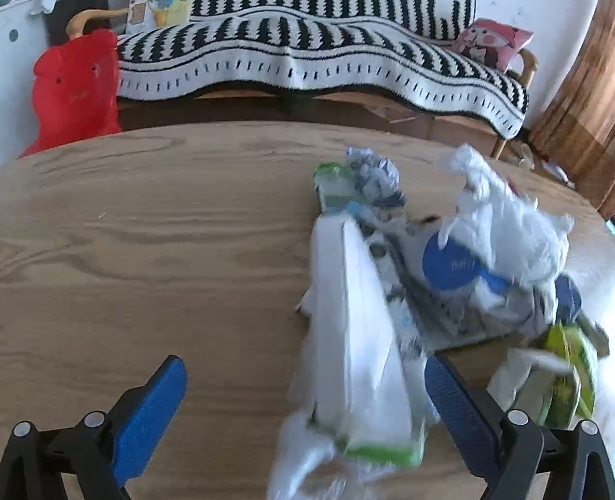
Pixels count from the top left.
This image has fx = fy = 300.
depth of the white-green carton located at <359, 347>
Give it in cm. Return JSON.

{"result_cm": 10.3}

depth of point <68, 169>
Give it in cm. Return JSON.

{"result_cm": 25.3}

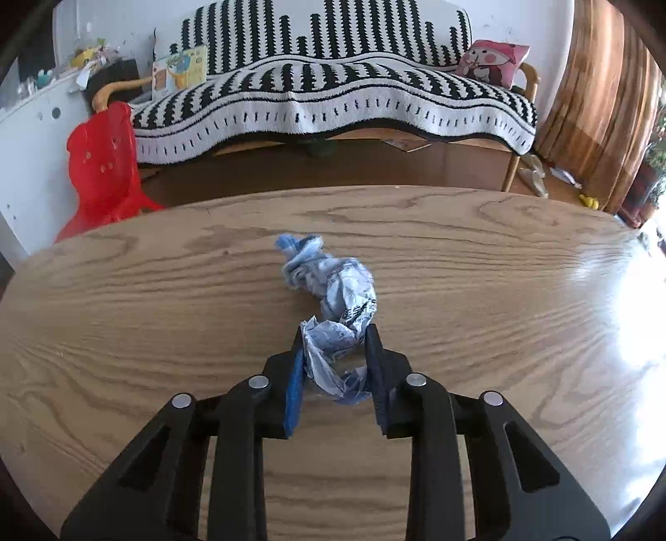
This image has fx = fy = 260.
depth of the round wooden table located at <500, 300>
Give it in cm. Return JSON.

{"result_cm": 14.0}

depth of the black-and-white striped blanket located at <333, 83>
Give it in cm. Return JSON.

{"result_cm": 55.6}

